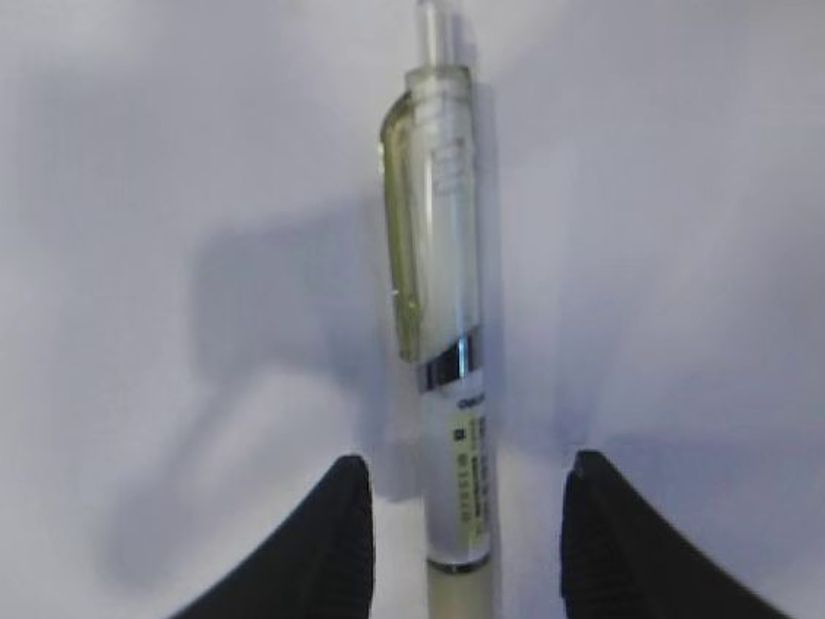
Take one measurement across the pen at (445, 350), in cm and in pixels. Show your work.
True size: about 1.5 cm
Endpoints: (400, 353), (480, 349)
Apparent size = sqrt((480 - 400)^2 + (353 - 349)^2) = 80 px
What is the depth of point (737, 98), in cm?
12.2
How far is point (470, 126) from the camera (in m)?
0.122
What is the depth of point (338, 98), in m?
0.124
